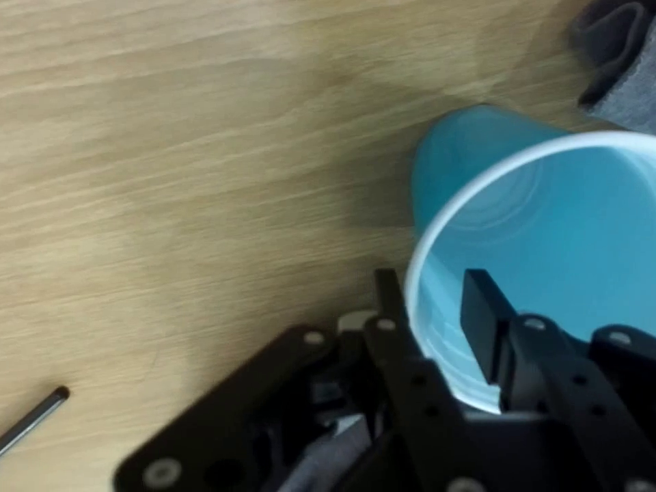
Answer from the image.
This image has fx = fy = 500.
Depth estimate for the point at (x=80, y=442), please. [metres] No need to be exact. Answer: 0.34 m
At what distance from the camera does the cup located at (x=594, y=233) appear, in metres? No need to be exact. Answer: 0.20 m
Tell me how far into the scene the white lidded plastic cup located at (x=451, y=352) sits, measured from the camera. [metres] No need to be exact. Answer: No white lidded plastic cup visible
